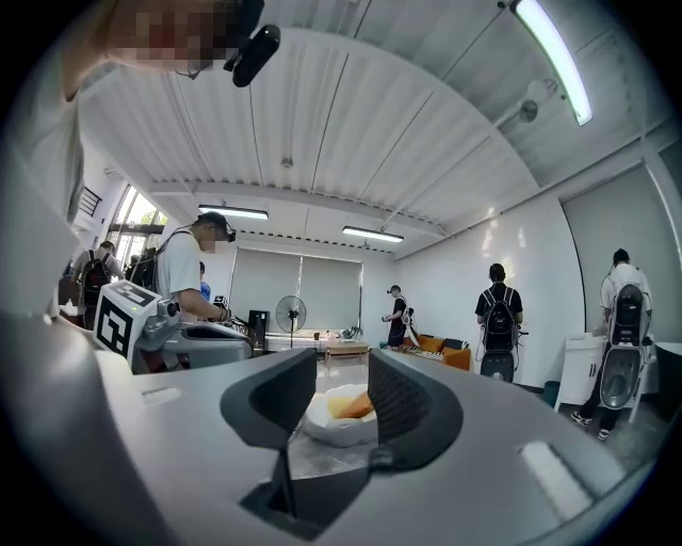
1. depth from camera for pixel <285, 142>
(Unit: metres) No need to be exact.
1.4 meters.
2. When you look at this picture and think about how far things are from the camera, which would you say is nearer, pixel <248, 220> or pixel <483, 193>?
Pixel <483, 193>.
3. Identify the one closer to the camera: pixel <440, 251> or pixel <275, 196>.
Pixel <275, 196>.
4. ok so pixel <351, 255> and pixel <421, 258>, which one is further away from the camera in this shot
Pixel <351, 255>.
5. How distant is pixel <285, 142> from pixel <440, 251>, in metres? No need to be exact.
3.3 meters.
